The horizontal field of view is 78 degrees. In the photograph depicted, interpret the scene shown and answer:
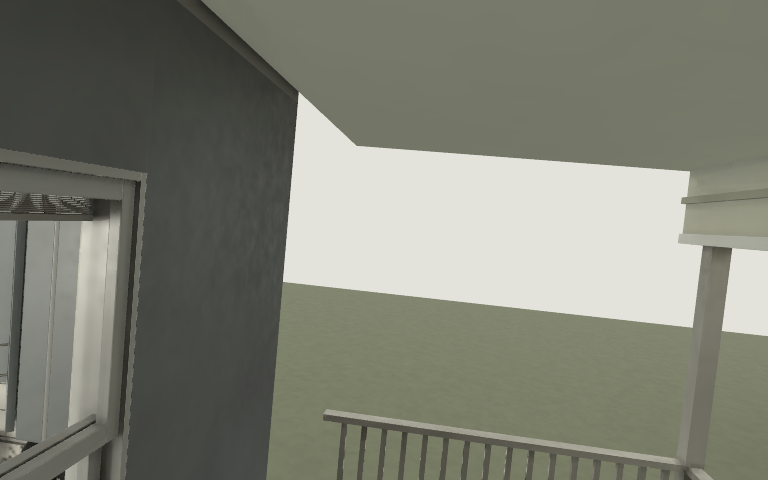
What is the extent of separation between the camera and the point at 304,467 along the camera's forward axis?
9350mm

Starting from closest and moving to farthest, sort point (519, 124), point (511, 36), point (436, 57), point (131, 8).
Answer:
point (131, 8) → point (511, 36) → point (436, 57) → point (519, 124)

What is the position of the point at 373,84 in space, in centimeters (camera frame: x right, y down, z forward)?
(-3.6, -53.6, 163.1)

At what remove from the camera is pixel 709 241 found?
2556mm

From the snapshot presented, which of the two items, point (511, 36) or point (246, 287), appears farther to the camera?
point (246, 287)

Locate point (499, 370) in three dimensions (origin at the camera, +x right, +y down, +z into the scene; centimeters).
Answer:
(414.5, 468.3, 1697.5)

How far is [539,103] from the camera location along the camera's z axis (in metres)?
1.67

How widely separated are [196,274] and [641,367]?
2166.2cm

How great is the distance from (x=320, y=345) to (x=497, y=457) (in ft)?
29.65

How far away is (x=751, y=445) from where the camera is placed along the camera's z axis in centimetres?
1244.9

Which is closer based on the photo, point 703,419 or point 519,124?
point 519,124

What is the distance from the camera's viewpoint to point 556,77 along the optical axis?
138.0 cm

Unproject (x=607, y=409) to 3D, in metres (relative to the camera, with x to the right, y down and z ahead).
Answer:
(6.660, 5.051, 14.095)

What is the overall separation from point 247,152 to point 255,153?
0.200 ft

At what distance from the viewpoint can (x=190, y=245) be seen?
3.742 ft

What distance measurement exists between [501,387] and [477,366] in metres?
2.08

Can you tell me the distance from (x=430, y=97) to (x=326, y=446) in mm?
10002

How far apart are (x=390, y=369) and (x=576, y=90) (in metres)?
15.24

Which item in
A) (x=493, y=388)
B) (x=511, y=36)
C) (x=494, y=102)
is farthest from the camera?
(x=493, y=388)

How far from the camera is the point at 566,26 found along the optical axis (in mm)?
1037

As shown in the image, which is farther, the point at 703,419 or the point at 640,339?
the point at 640,339

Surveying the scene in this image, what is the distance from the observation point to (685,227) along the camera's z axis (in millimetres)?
2858

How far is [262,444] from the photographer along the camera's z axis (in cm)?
181.4
